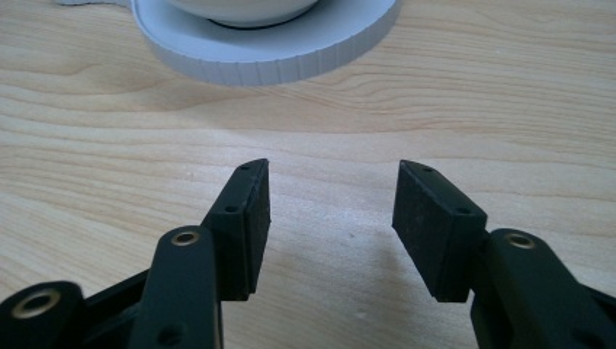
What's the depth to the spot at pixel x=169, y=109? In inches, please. 6.4 in.
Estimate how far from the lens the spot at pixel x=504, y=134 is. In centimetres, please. 13.9 cm.
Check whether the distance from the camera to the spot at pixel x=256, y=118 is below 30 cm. Yes.
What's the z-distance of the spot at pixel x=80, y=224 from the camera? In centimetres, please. 13.1 cm.
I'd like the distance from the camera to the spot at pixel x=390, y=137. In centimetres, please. 14.3 cm.
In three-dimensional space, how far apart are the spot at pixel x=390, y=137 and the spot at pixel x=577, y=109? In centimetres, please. 8.7 cm.
